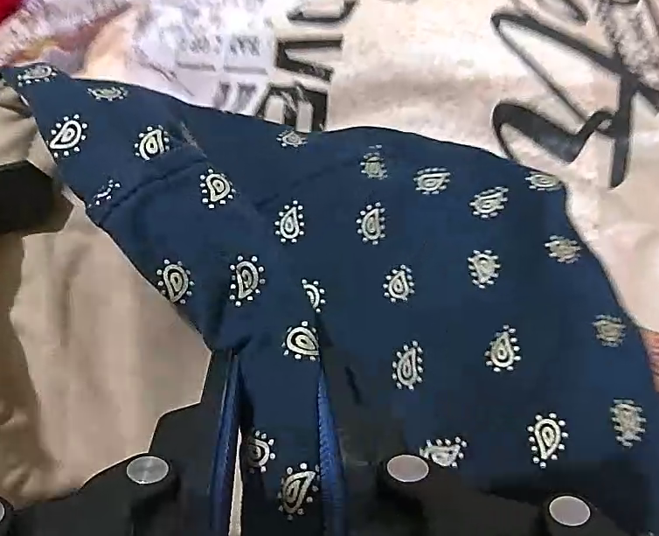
Need to know the nearer one: the navy patterned garment near column 406, row 263 or the spot at pixel column 454, row 75.
Looking at the navy patterned garment near column 406, row 263 and the spot at pixel column 454, row 75, what sits nearer the lens is the navy patterned garment near column 406, row 263.
Which one's further back, the spot at pixel column 535, row 138 or the spot at pixel column 176, row 469?
Of the spot at pixel column 535, row 138 and the spot at pixel column 176, row 469, the camera is farther from the spot at pixel column 535, row 138.
Guess how far the spot at pixel column 364, row 43 is from the lens.
In camera coordinates, the spot at pixel column 364, row 43 has a depth of 24.6 cm.
how much deeper in the frame is the printed bedspread near column 572, row 1 than the spot at pixel column 109, row 310
Along the depth axis, the printed bedspread near column 572, row 1 lies beyond the spot at pixel column 109, row 310 by 10.9 cm.
